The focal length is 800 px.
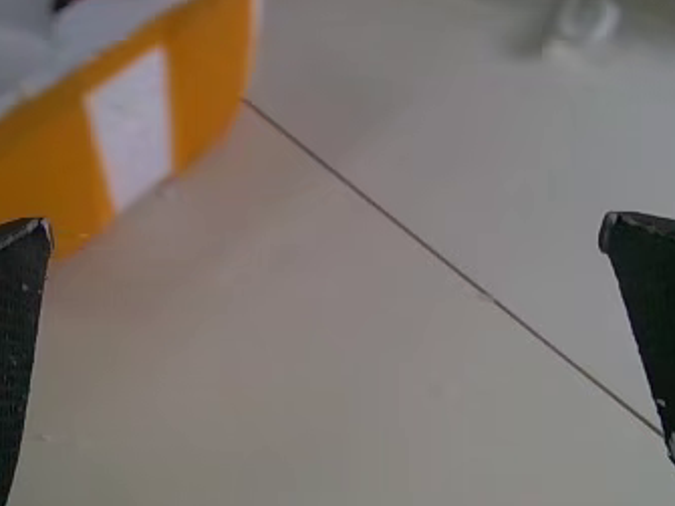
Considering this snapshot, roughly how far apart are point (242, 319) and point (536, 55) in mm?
218

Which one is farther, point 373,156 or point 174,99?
point 373,156

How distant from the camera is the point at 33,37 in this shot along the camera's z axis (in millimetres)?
292

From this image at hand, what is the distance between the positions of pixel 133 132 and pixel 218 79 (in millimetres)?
48

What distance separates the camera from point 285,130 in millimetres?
382

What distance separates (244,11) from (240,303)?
0.385 feet

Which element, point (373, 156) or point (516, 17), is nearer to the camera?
point (373, 156)

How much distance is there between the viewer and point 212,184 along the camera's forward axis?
13.99 inches

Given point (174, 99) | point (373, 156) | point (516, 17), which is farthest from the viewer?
point (516, 17)

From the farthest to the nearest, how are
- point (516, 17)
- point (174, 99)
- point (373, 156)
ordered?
point (516, 17)
point (373, 156)
point (174, 99)

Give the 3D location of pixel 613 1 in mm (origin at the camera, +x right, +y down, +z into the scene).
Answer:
(149, -138, 451)

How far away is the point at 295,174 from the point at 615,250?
0.864 ft

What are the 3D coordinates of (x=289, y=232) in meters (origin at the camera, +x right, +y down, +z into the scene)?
(-0.021, -0.009, 0.346)

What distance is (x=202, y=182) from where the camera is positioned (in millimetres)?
356

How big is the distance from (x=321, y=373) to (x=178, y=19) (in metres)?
0.144

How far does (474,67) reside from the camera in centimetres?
41.9

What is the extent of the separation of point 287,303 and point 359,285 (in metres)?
0.032

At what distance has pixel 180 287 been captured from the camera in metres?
0.324

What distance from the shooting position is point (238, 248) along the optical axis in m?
0.338

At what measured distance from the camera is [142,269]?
0.327m

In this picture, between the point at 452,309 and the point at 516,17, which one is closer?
the point at 452,309

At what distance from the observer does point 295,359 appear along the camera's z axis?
1.031ft

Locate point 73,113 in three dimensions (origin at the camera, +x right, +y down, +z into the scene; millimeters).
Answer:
(-90, -47, 260)
